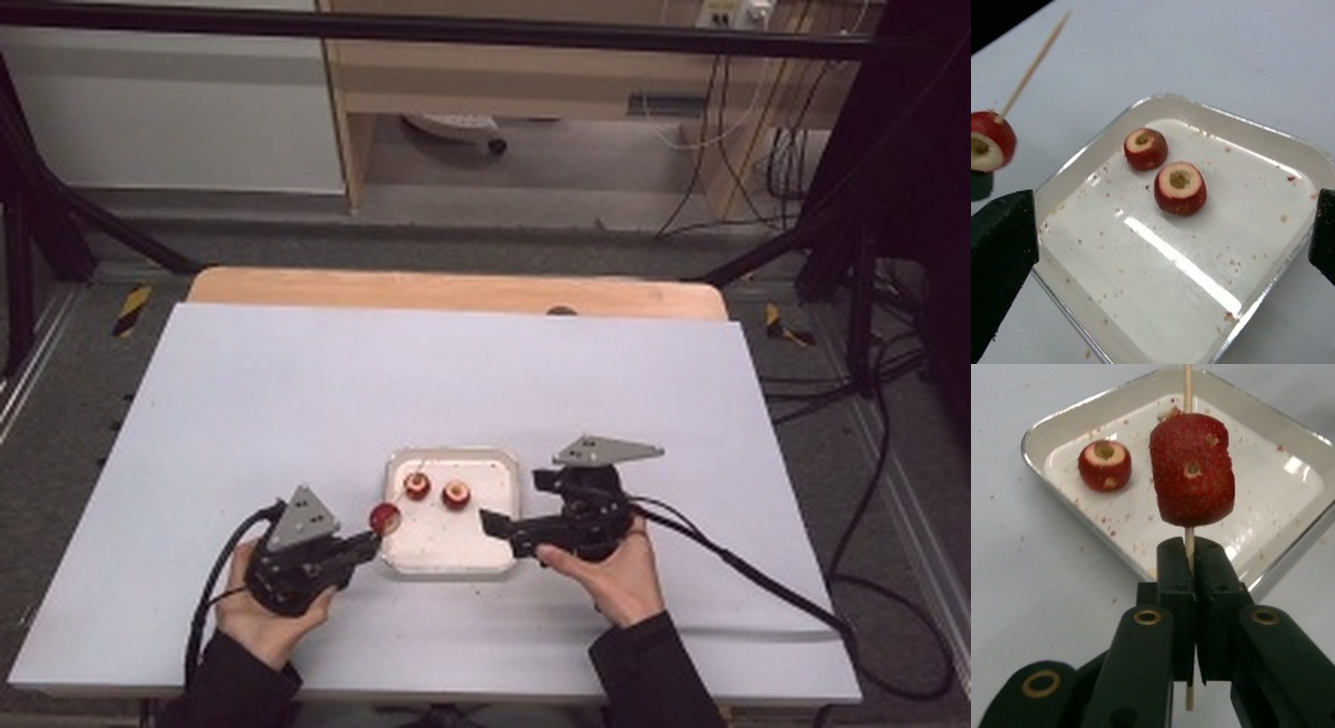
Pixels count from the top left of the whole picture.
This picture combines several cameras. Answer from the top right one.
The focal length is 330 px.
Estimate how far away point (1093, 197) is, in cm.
22.3
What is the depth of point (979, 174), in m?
0.184
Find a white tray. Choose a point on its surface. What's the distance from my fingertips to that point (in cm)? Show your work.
Where the fingertips would meet: pixel (1168, 206), depth ≈ 11.2 cm
White tray: pixel (1277, 160), depth ≈ 19.5 cm
Forward = object depth - fingertip depth = 19.5 - 11.2 = 8.3 cm
Right of the fingertips ≈ 7.2 cm
Down from the fingertips ≈ -2.2 cm
Distance = √(forward² + right² + down²) = √(8.3² + 7.2² + (-2.2)²) = 11.2 cm
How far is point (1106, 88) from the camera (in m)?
0.307
